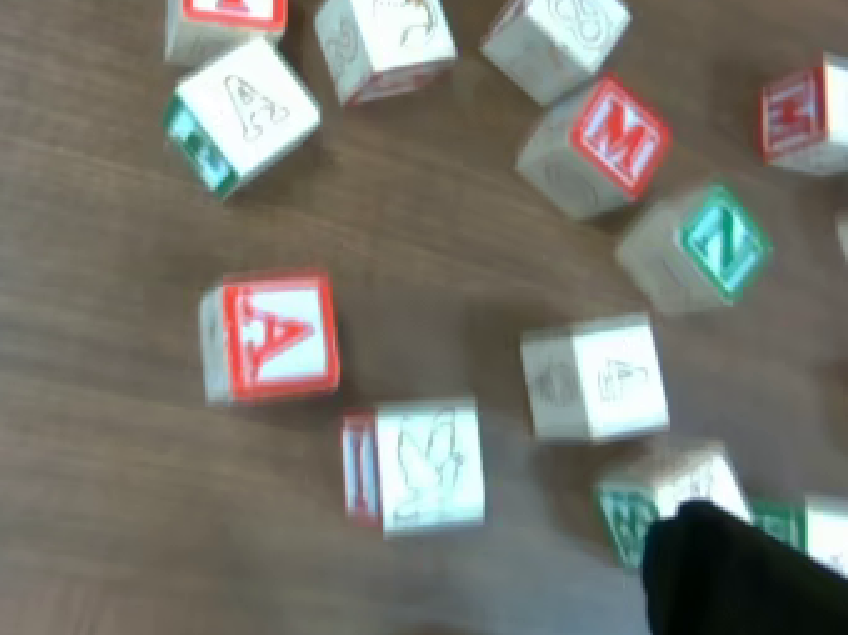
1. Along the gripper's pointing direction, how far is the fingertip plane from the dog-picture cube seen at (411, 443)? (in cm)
I'd say 10.0 cm.
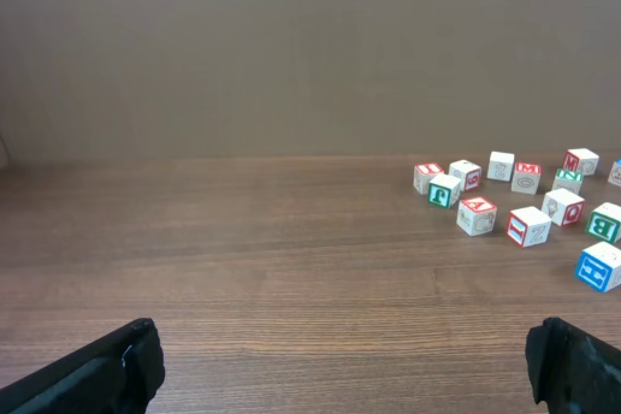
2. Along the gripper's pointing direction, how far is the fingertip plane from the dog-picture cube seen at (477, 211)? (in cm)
I'd say 30.1 cm.
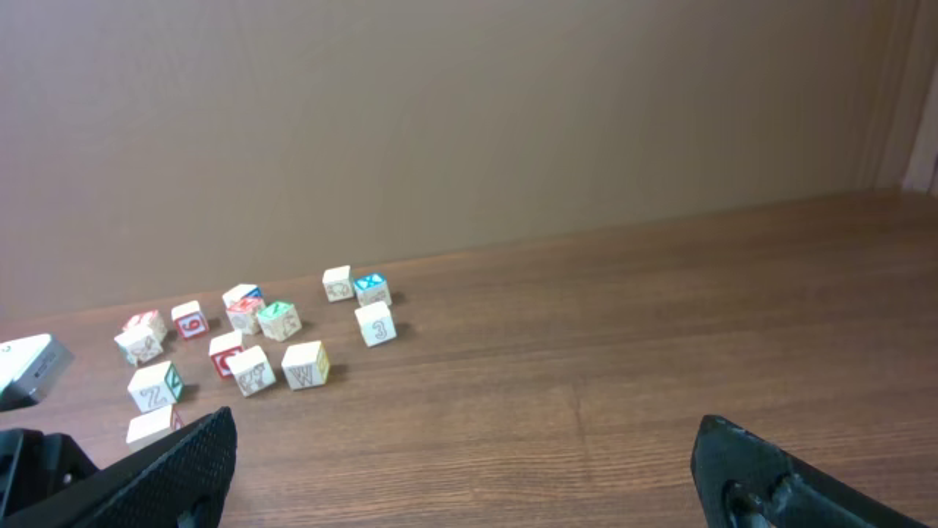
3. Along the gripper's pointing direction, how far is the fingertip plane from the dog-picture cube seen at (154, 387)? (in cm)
I'd say 26.3 cm.
